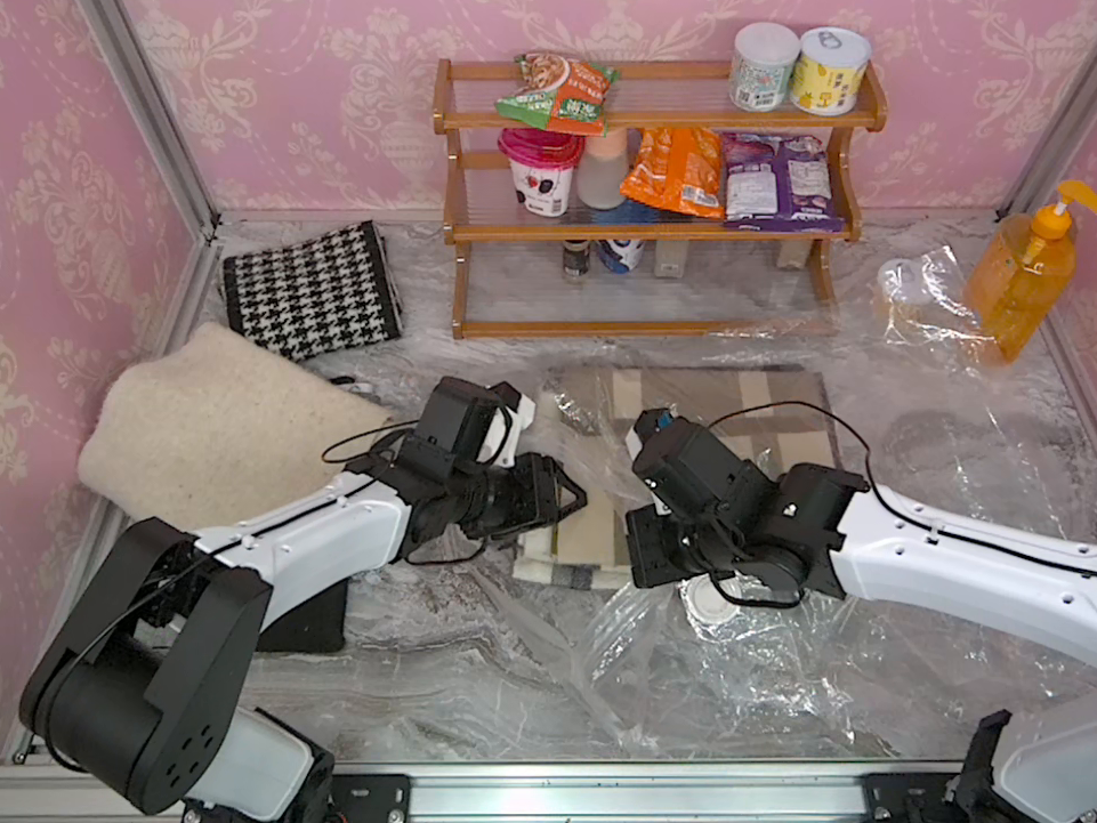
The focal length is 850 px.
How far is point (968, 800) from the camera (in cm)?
67.0
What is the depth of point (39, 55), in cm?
89.2
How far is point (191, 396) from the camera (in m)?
0.961
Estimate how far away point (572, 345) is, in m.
1.086
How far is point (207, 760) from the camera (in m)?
0.472
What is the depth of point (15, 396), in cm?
85.4
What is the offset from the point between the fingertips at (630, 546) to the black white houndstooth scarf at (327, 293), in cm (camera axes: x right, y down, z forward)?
-36.8, -24.5, 26.4
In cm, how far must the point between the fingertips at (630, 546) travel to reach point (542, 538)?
10.8
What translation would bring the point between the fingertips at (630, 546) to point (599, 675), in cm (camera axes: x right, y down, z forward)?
-3.4, 7.9, -10.2
